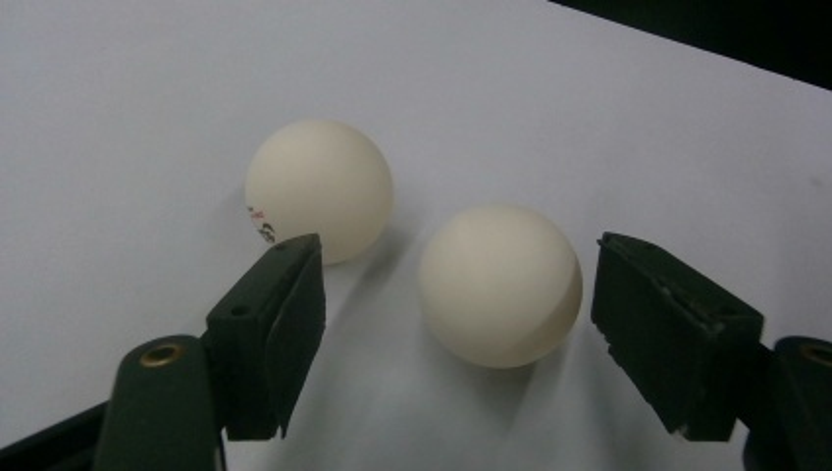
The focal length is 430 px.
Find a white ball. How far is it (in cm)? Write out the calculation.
Pixel: (501, 283)
Endpoints: (420, 295), (579, 277)
Size in the image = √((579 − 420)² + (295 − 277)²) = 160 px
True size ≈ 3.6 cm
Depth = focal length × true size / size in the image = 430 × 3.6 / 160 = 9.7 cm
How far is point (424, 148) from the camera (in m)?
0.166
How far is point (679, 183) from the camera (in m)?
0.166
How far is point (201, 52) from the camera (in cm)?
19.1
